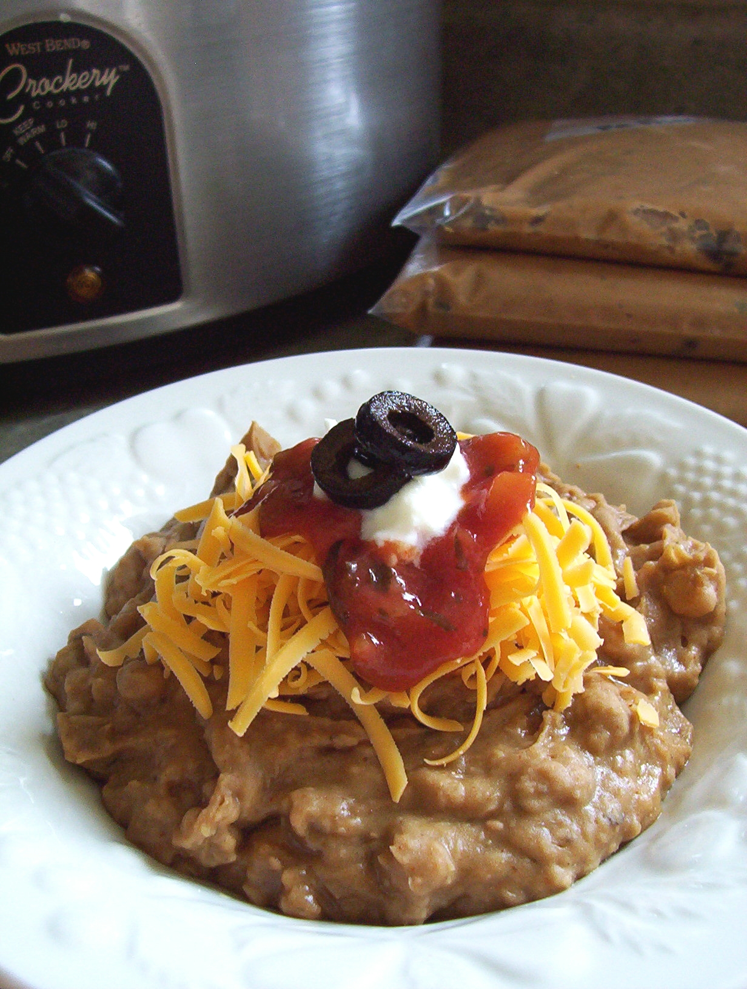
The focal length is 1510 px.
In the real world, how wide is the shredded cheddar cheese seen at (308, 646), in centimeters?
9.1cm wide.
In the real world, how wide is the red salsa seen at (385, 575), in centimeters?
4.2cm wide.
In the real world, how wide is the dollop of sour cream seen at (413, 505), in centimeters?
2.6cm wide.
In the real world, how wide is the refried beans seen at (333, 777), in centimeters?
10.1cm wide.
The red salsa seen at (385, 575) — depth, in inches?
Depth: 9.7in.
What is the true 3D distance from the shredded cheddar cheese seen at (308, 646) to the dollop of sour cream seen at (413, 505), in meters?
About 0.030m, straight-line.
